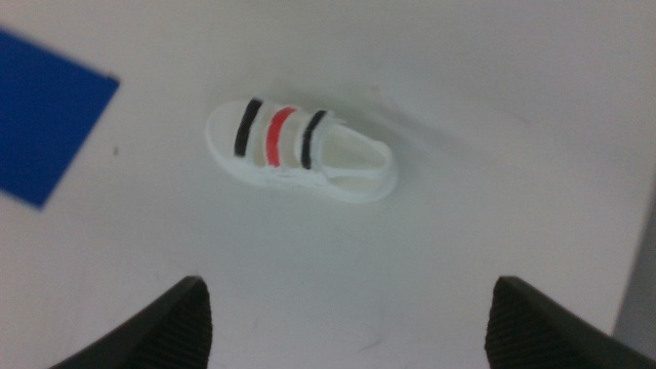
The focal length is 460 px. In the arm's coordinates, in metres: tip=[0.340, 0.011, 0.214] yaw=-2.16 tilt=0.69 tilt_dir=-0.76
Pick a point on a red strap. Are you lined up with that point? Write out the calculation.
Red strap: at (275, 136)
Spot straight below the gripper: (296, 330)
Gap right in the image ≈ -0.019 m
Gap up in the image ≈ 0.110 m
Image right, in the arm's axes = (cos(yaw), sin(yaw)) = (cos(-2.16), sin(-2.16)) = (-0.556, -0.831)
Image up, in the arm's axes = (-sin(yaw), cos(yaw)) = (0.831, -0.556)
Move = gap right * image right + gap up * image up = -0.019 * (-0.556, -0.831) + 0.110 * (0.831, -0.556) = (0.102, -0.045) m
Goal = tip + move = (0.340, 0.011) + (0.102, -0.045) = (0.442, -0.034) m
Length of the move = sqrt(0.102^2 + (-0.045)^2) = 0.111 m
Lined up (within 0.02 m)? 0.111 >= 0.02, so no
